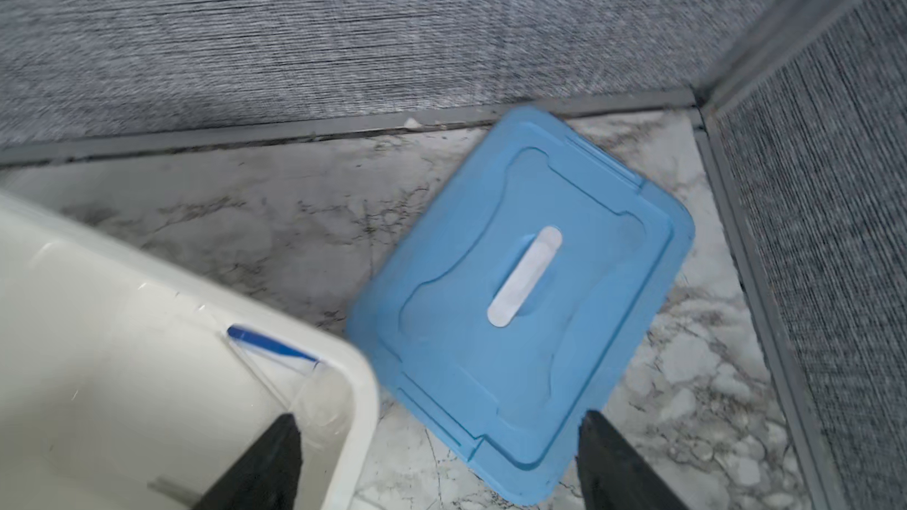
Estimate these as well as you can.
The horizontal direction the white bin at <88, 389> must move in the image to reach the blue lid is right.
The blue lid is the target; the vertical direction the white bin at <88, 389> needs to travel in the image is up.
